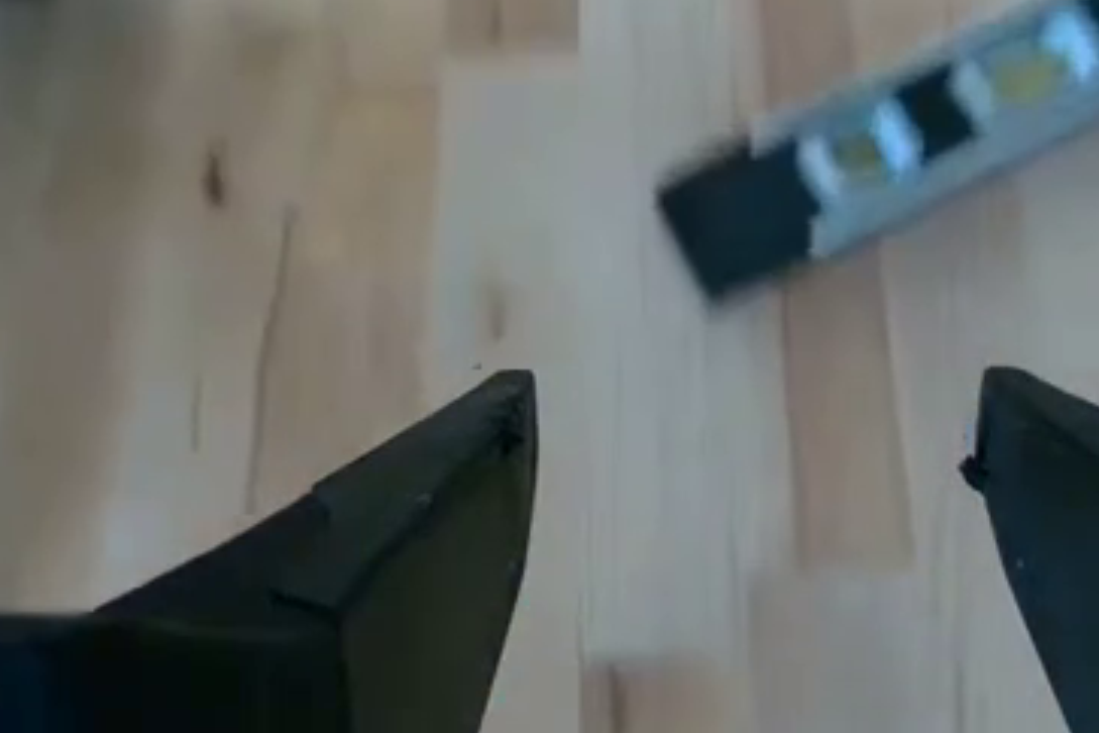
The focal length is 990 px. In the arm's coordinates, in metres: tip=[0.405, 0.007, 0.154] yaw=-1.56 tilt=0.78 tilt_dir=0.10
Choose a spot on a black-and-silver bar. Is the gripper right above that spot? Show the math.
Black-and-silver bar: pixel (840, 165)
Going straight down, the gripper lands at: (776, 569)
Error right in the image ≈ 0.022 m
Error up in the image ≈ 0.108 m
Image right, in the arm's axes = (cos(yaw), sin(yaw)) = (cos(-1.56), sin(-1.56)) = (0.011, -1.000)
Image up, in the arm's axes = (-sin(yaw), cos(yaw)) = (1.000, 0.011)
Move = error right × image right + error up × image up = 0.022 × (0.011, -1.000) + 0.108 × (1.000, 0.011) = (0.108, -0.021) m
New position = tip + move = (0.405, 0.007) + (0.108, -0.021) = (0.513, -0.014) m
Length of the move = √(0.108² + (-0.021)²) = 0.110 m
Lined up (within 0.02 m)? 0.110 ≥ 0.02, so no
